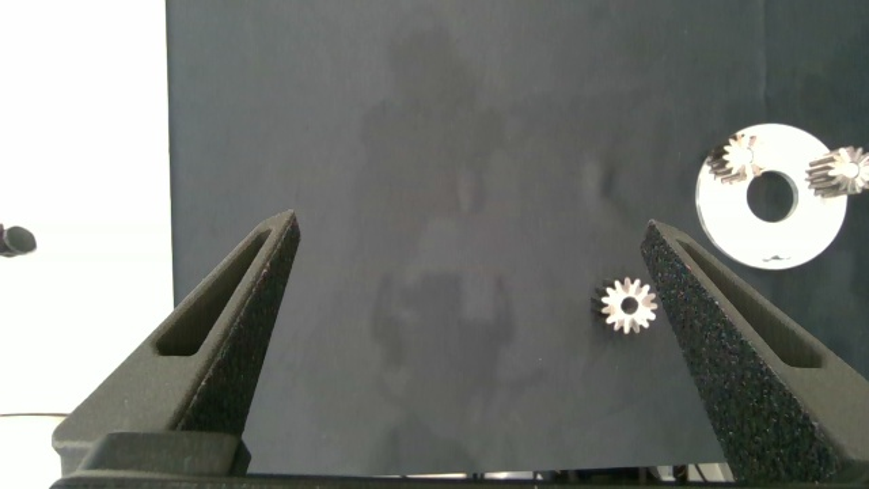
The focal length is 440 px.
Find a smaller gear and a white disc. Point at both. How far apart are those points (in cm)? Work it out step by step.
Smaller gear: at (626, 300), depth ≈ 41.9 cm
White disc: at (767, 245), depth ≈ 42.2 cm
Offset in the image plane ≈ 14.9 cm
Depth offset = 42.2 − 41.9 = 0.3 cm
Total distance = √(offset in the image plane² + depth offset²) = √(14.9² + 0.3²) = 14.9 cm
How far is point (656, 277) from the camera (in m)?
0.121
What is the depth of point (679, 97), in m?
0.436
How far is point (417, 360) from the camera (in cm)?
43.0
